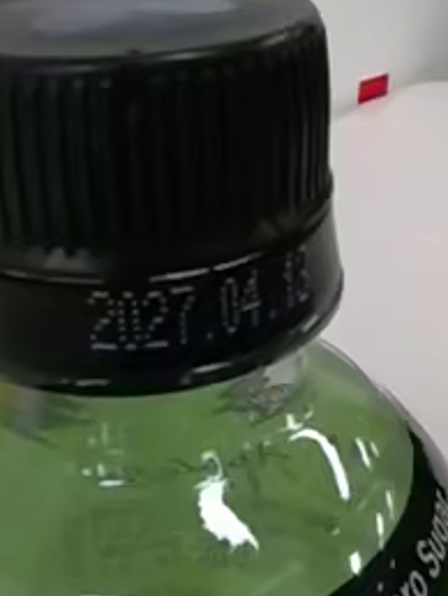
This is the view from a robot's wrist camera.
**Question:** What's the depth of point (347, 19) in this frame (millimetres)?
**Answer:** 692 mm

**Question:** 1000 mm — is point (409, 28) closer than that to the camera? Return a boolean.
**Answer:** true

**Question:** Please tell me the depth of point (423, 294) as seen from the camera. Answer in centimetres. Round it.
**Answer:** 46 cm

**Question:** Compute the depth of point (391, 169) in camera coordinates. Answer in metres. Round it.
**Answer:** 0.62 m

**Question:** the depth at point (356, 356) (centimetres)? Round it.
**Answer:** 41 cm

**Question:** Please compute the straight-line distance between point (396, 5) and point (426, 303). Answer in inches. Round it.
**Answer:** 15 in

